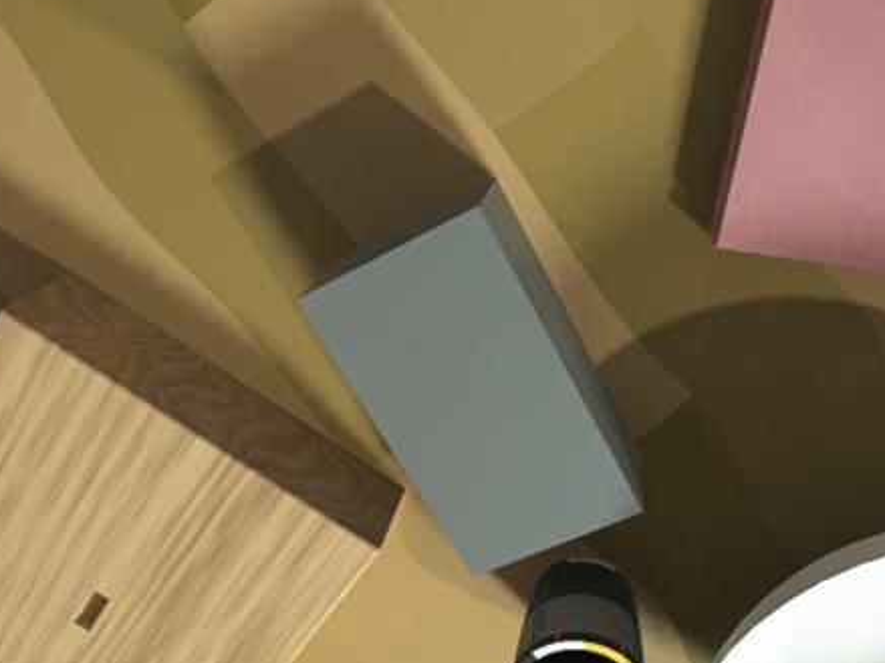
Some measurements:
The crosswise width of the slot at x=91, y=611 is 0.4 cm.
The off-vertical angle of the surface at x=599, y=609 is 3 deg.
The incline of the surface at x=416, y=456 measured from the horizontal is 0 deg.
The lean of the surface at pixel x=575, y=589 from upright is 4 deg.
